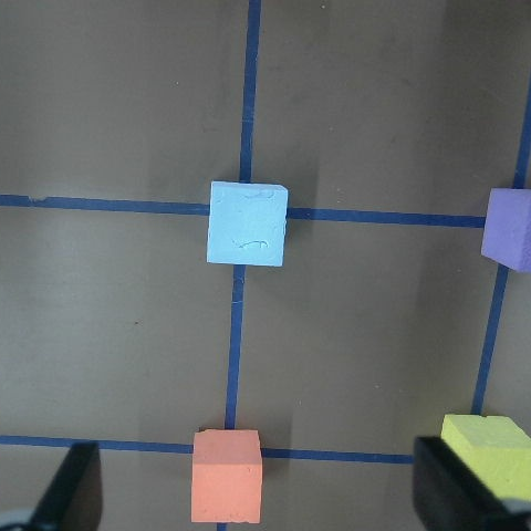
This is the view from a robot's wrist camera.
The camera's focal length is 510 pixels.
Image-frame vertical shift to point the jaws at the yellow foam cube at 497,450 = down
the yellow foam cube at 497,450 sideways distance from gripper (cm) = 22.8 right
the yellow foam cube at 497,450 along-axis offset from fingertips (cm) = 26.6
